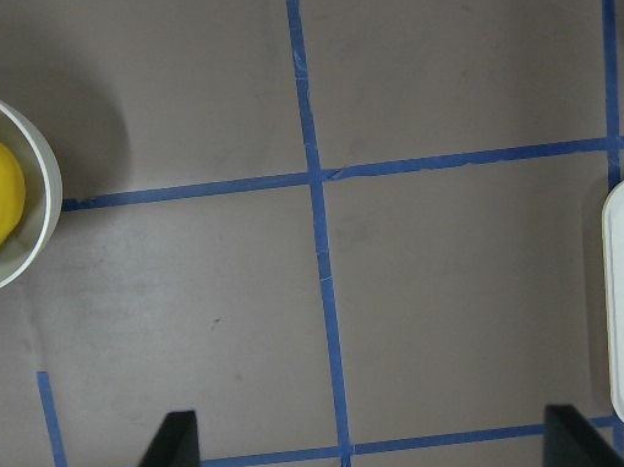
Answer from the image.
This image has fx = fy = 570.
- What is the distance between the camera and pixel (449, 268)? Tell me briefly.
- Pixel (449, 268) is at a depth of 0.461 metres.
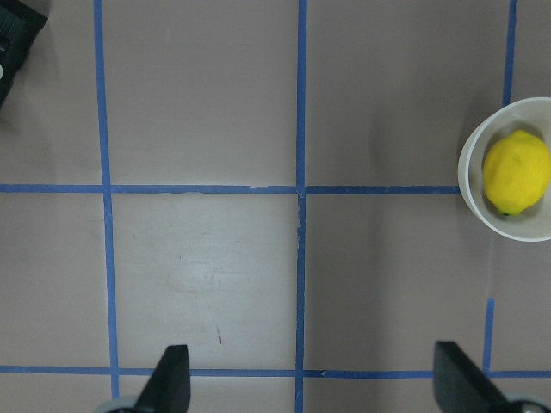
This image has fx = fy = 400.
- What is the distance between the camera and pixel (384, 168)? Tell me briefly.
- Pixel (384, 168) is at a depth of 0.482 metres.
